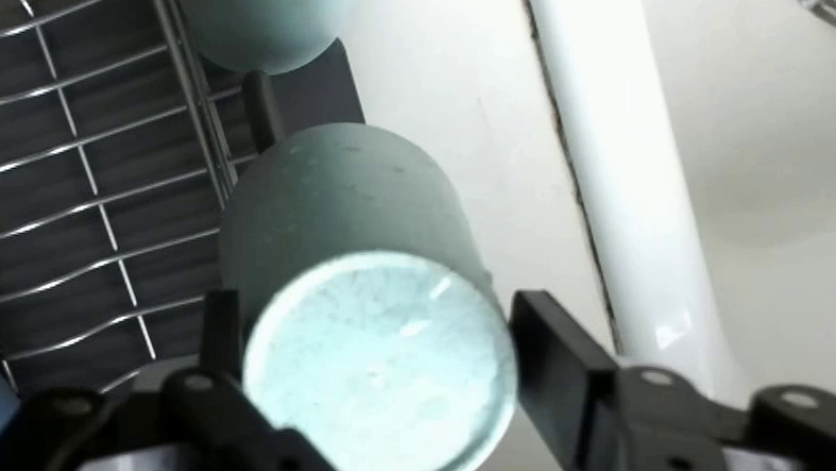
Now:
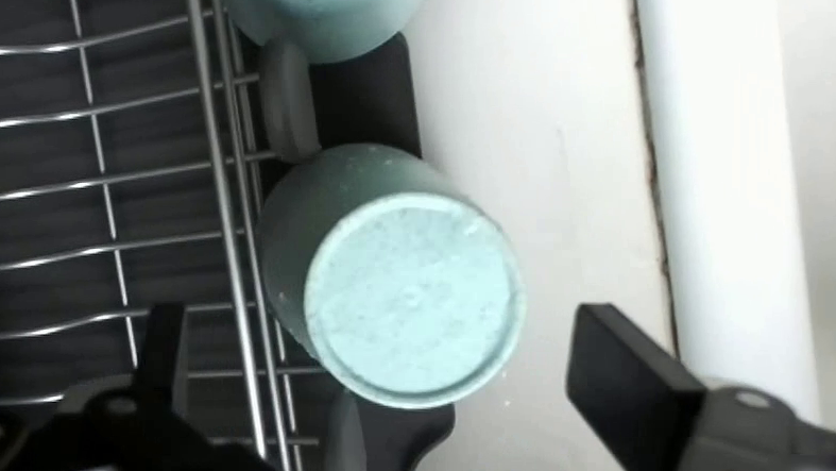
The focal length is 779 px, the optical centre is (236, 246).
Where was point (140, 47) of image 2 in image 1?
[112, 80]
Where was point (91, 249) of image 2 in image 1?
[98, 262]
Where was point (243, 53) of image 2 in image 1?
[206, 73]
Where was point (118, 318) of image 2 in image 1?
[131, 318]
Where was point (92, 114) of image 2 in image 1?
[79, 145]
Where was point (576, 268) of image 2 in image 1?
[508, 210]
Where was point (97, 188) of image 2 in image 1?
[93, 209]
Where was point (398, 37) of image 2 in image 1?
[337, 41]
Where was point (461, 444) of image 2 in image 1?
hidden
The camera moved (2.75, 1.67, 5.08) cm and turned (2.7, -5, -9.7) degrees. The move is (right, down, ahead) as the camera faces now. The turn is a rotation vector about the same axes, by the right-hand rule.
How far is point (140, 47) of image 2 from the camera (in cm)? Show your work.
In image 1: (112, 80)
Lens distortion: small
Corrected for the turn = (112, 80) rotated by (-2.7, 5, 9.7) degrees = (207, 107)
Disparity in x = 207 − 140 = 67 px
Pixels from centre = 207 − 236 = -29 px
Depth = (focal length × move right − pixels from centre × move ahead) / disparity = (779 × 2.75 − (-29) × 5.08) / 67 = (2142.25 − (-147.32)) / 67 = 2289.57 / 67 = 34.2 cm
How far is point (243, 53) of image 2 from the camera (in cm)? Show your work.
In image 1: (206, 73)
Lens distortion: small
Corrected for the turn = (206, 73) rotated by (-2.7, 5, 9.7) degrees = (300, 114)
Disparity in y = 114 − 53 = 61 px
Pixels from centre = 114 − 246 = -132 px
Depth = (focal length × move down − pixels from centre × move ahead) / disparity = (779 × 1.67 − (-132) × 5.08) / 61 = (1300.93 − (-670.56)) / 61 = 1971.49 / 61 = 32.3 cm
